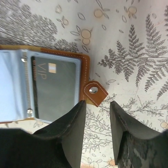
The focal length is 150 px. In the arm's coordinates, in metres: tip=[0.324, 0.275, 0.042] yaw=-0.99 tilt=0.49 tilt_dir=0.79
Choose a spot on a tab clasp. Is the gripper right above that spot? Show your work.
Tab clasp: pixel (93, 91)
Going straight down, the gripper lands at: (101, 90)
Error right in the image ≈ -0.008 m
Error up in the image ≈ -0.002 m
Image right, in the arm's axes = (cos(yaw), sin(yaw)) = (cos(-0.99), sin(-0.99)) = (0.549, -0.836)
Image up, in the arm's axes = (-sin(yaw), cos(yaw)) = (0.836, 0.549)
Move = error right * image right + error up * image up = -0.008 * (0.549, -0.836) + (-0.002) * (0.836, 0.549) = (-0.006, 0.006) m
New position = tip + move = (0.324, 0.275) + (-0.006, 0.006) = (0.318, 0.281) m
Distance to move = sqrt((-0.006)^2 + 0.006^2) = 0.008 m
Lined up (within 0.02 m)? 0.008 < 0.02, so yes
